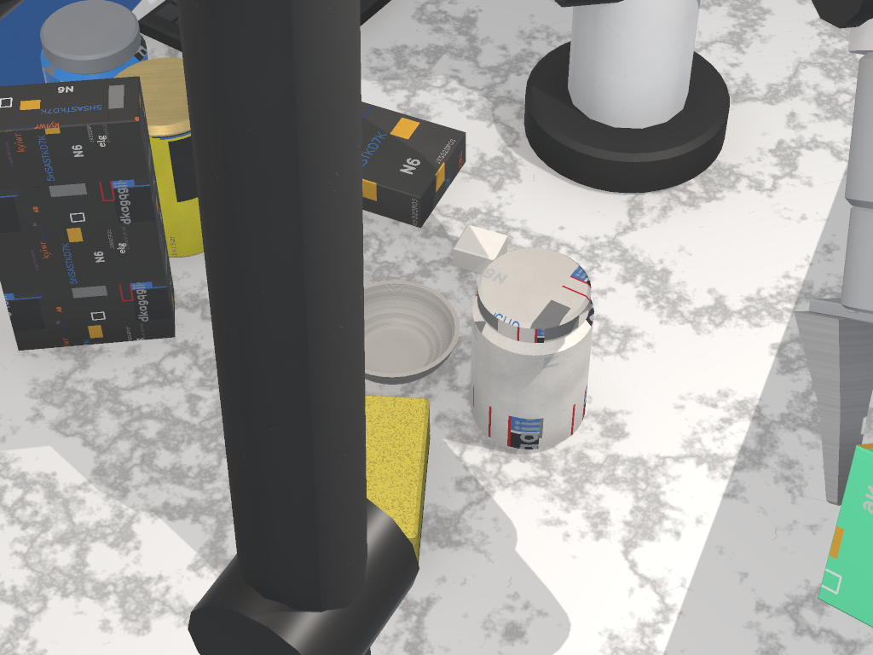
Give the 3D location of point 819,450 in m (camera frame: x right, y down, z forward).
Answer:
(0.222, 0.071, 0.998)

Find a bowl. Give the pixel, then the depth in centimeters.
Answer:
[406,331], 105.8 centimeters

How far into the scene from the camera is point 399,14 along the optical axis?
1286 mm

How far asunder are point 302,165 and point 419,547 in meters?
0.48

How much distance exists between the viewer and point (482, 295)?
93.7 centimetres

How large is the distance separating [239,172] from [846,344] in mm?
340

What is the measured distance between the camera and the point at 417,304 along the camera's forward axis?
1058 millimetres

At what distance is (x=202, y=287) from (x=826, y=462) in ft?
1.54

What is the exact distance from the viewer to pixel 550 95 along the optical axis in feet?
3.83

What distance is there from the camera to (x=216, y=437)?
100.6cm

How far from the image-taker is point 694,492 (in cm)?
97.8

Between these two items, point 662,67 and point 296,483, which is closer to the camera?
point 296,483

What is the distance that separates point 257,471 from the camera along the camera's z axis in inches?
23.86

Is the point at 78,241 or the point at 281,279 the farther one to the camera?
the point at 78,241

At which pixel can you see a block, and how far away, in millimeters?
(478, 248), 1090 millimeters

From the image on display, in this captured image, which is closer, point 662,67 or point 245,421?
point 245,421

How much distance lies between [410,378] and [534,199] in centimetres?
19.6

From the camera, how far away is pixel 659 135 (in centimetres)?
113.7

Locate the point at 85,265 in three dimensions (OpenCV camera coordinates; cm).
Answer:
(-20.5, -3.6, 100.7)
